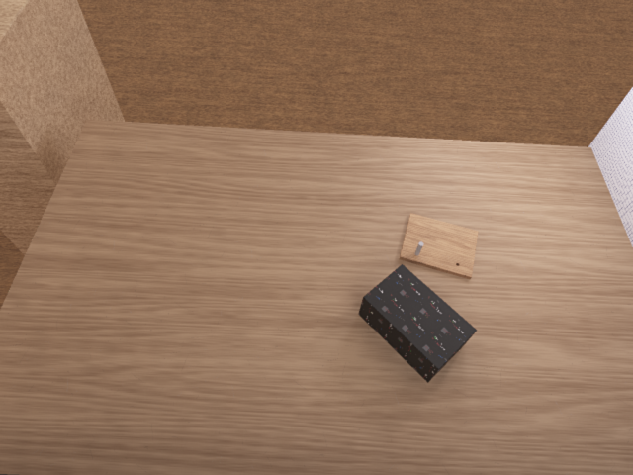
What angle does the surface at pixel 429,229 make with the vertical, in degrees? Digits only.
90
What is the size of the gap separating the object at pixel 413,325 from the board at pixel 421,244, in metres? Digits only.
0.072
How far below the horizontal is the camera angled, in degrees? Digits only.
56
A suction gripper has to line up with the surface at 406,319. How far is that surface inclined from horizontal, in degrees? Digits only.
0
